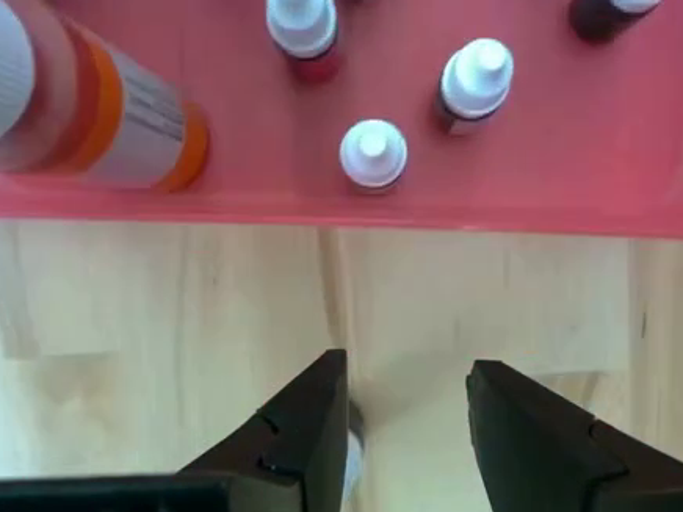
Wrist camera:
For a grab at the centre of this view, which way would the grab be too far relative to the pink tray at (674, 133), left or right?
left
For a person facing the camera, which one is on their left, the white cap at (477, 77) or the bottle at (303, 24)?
the white cap
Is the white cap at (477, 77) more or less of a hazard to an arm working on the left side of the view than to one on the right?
less
